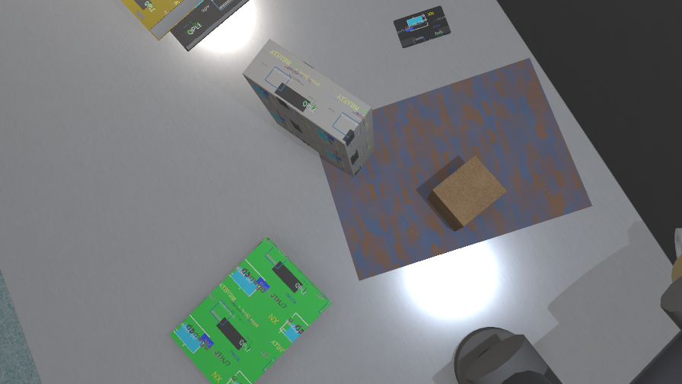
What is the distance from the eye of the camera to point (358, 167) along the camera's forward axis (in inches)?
29.06

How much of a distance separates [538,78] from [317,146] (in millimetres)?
380

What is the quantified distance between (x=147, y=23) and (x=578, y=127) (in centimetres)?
73.0

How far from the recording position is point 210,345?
2.351ft

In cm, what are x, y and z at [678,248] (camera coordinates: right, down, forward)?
(44.6, 7.4, 61.7)

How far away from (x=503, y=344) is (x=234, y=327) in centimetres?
39.2

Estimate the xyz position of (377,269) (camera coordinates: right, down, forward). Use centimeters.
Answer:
(5.8, 12.2, 73.5)

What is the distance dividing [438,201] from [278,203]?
25.8 cm

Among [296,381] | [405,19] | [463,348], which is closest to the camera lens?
[463,348]

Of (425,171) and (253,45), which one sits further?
(253,45)

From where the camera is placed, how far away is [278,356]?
2.314 feet

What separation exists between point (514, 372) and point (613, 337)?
0.884 ft

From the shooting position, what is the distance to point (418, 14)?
2.627 feet

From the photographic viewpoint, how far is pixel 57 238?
0.79 m

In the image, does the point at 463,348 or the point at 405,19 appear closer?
the point at 463,348

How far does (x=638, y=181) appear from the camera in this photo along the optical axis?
129.8 cm

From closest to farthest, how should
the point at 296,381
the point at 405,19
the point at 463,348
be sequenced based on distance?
the point at 463,348 < the point at 296,381 < the point at 405,19

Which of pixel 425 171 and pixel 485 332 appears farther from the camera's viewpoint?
pixel 425 171

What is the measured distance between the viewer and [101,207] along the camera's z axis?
0.79 metres

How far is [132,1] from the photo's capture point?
795 millimetres

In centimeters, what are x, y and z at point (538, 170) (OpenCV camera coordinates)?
(31.3, -3.4, 74.0)

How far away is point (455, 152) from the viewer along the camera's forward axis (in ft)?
2.48

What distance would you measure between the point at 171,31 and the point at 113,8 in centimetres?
13.7
